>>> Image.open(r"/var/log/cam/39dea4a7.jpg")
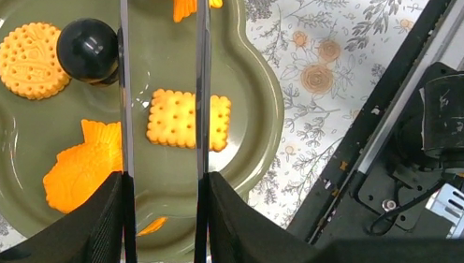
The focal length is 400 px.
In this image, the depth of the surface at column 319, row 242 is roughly 18.7 inches.
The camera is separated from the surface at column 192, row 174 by 9.2 inches.
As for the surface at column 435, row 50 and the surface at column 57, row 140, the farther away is the surface at column 435, row 50.
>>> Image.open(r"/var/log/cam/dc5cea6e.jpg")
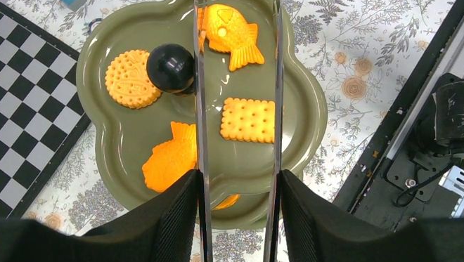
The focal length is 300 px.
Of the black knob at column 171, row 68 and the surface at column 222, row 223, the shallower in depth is the black knob at column 171, row 68.
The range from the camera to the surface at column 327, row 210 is 3.5 inches.
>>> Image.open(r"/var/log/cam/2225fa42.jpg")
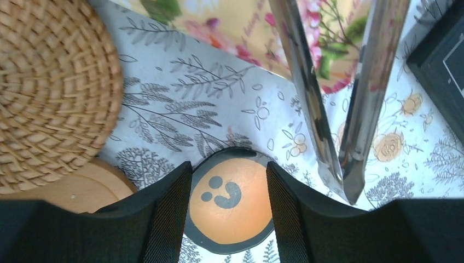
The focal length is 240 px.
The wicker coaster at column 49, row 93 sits 4.2 inches from the camera.
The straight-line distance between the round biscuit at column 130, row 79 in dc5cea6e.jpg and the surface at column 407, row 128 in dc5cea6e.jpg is 16.2 inches.
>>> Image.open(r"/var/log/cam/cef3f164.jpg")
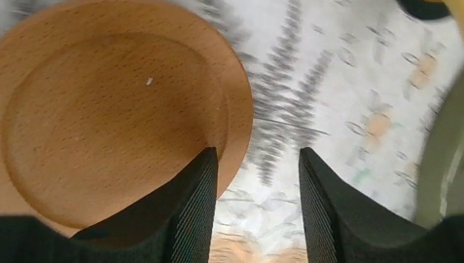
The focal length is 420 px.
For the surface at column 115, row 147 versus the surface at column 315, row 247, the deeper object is the surface at column 115, row 147.
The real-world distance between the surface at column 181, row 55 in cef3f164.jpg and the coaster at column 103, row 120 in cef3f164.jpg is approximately 1.2 inches.
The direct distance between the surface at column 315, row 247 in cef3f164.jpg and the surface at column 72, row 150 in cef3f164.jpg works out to 3.2 inches.
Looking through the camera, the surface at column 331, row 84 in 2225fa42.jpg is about 5.7 inches away.
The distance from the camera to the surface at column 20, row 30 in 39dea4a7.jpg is 9.0 inches.
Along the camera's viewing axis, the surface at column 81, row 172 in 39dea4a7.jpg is 8.7 inches out.
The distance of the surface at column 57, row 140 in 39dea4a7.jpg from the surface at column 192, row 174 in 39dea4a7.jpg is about 3.3 inches.
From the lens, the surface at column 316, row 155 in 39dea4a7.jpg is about 19.6 inches away.
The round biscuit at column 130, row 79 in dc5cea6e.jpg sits 9.6 inches from the camera.
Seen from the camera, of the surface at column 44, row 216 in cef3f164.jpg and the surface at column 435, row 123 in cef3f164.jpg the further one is the surface at column 435, row 123 in cef3f164.jpg.
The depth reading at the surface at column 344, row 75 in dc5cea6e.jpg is 19.2 inches.
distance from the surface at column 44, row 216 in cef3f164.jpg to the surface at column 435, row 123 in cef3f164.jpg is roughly 7.0 inches
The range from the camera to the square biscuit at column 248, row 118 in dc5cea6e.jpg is 9.2 inches.
